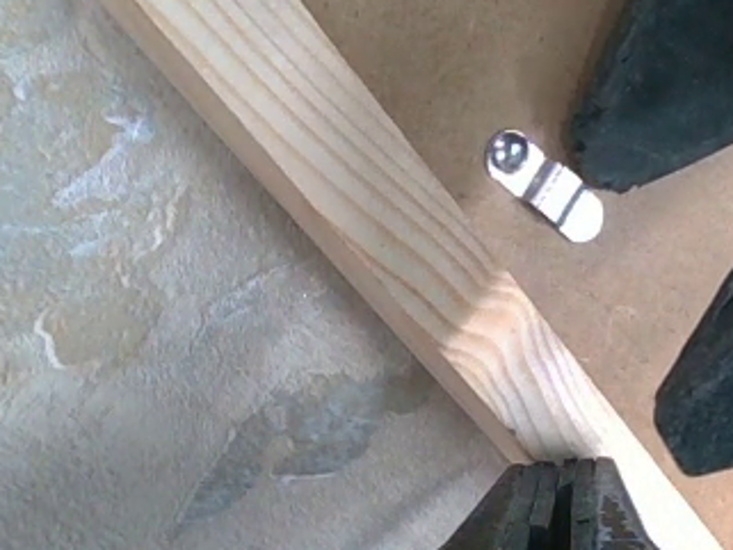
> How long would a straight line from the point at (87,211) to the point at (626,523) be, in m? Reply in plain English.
Measured point to point, the point at (87,211) and the point at (626,523) are 0.076 metres apart.
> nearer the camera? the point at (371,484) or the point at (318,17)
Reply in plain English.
Checking the point at (371,484) against the point at (318,17), the one with less depth is the point at (318,17).
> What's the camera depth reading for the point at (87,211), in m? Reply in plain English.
Relative to the camera, the point at (87,211) sits at a depth of 0.132 metres.
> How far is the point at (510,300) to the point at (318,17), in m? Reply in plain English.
In the real scene, the point at (510,300) and the point at (318,17) are separated by 0.044 metres, point to point.
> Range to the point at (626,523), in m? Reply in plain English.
The z-distance from the camera to the point at (626,523) is 0.108 metres.
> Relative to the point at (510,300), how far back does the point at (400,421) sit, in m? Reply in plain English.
Subtracting the depth of the point at (510,300) from that of the point at (400,421) gives 0.021 metres.
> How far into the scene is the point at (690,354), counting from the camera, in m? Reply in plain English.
From the lens, the point at (690,354) is about 0.096 metres away.
